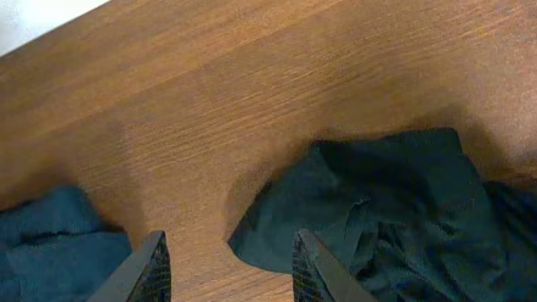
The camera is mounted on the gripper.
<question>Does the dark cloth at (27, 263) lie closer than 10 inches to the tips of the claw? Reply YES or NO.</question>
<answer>NO</answer>
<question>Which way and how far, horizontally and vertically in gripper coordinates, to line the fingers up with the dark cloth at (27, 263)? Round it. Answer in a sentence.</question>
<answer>The gripper should go 9 inches left and 11 inches down.</answer>
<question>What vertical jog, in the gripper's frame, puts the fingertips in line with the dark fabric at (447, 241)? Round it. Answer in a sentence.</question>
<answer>Shift 7 inches down.</answer>
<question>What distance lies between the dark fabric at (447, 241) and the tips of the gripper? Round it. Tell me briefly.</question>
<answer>13 inches in a straight line.</answer>
